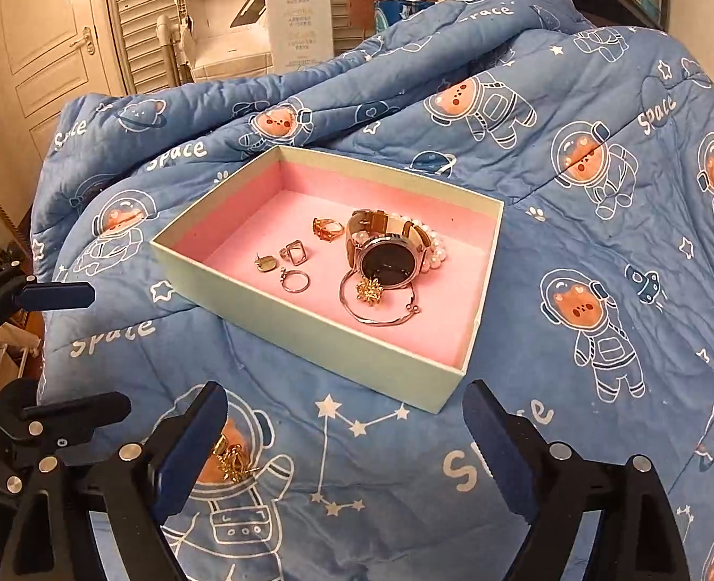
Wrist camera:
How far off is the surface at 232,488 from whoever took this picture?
13.3 centimeters
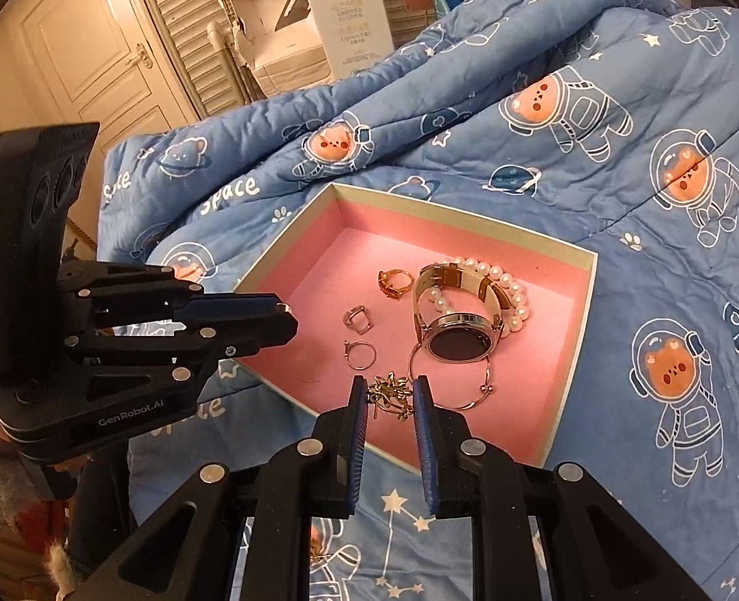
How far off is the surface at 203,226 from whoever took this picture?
28.7 centimeters
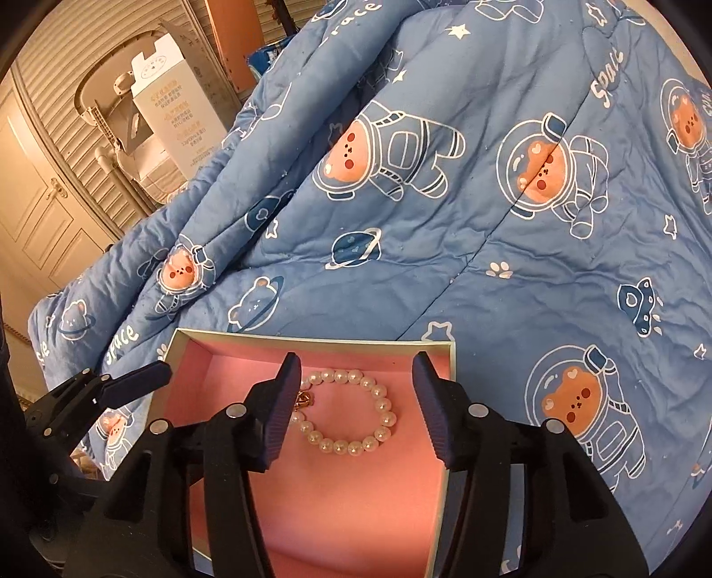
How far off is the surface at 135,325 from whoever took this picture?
21.5 centimeters
